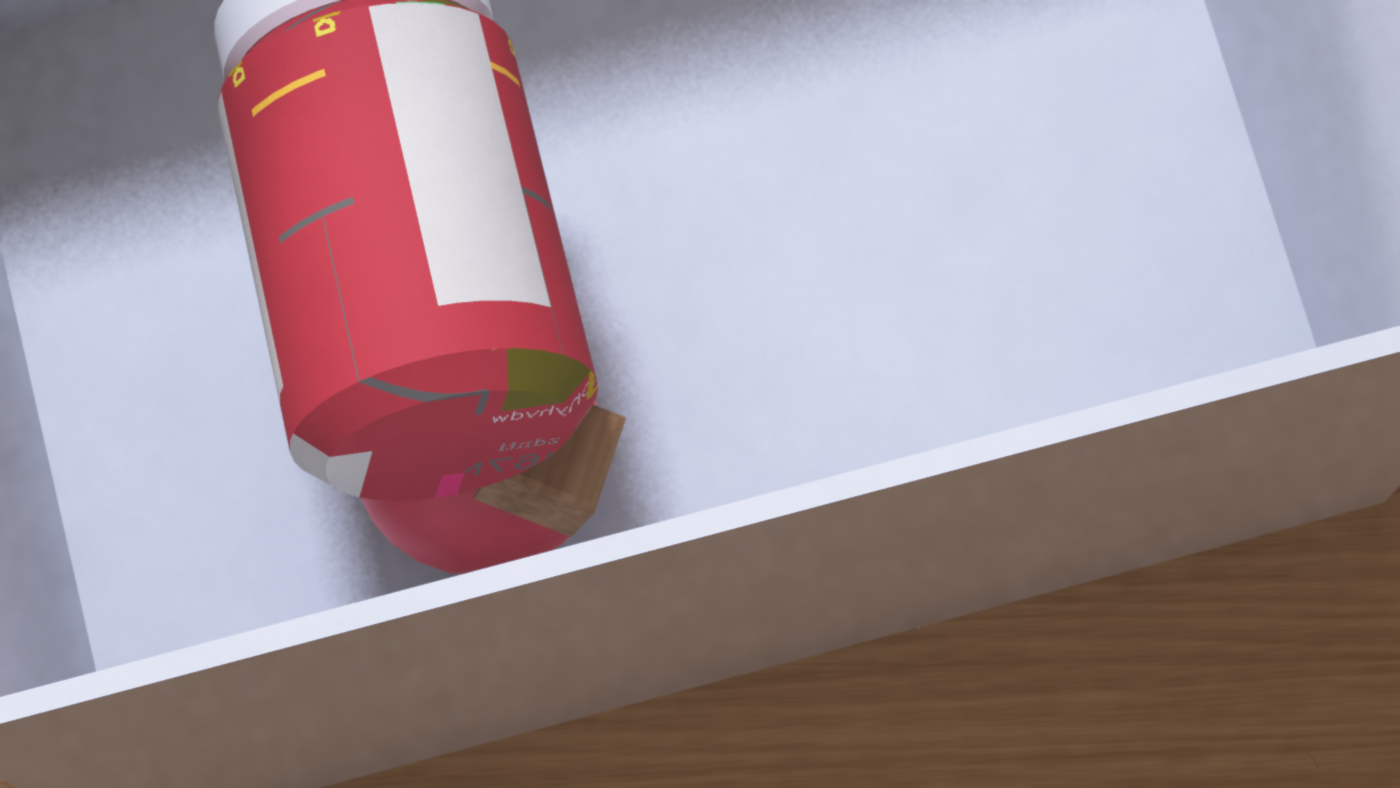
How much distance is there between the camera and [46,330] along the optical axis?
76.5 centimetres

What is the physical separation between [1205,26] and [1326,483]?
13.0cm

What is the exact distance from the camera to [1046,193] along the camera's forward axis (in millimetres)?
769

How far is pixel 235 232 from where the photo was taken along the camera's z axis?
77.0 centimetres

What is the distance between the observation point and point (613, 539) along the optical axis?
1.906 ft

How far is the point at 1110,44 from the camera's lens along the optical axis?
0.778 m

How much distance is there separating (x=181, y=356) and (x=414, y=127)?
148 millimetres

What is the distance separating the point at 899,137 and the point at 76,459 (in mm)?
207

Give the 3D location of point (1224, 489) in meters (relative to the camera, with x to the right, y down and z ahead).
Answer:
(0.109, 0.020, 0.678)

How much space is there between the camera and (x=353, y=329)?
624 mm

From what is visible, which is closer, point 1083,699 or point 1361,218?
point 1361,218

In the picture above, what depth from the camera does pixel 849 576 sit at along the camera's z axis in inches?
25.97

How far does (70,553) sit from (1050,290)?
235 mm

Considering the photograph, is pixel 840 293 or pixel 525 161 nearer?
pixel 525 161

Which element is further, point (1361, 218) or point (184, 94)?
point (184, 94)

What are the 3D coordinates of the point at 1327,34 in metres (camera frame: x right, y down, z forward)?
(0.130, -0.075, 0.679)

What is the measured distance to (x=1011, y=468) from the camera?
0.596 m
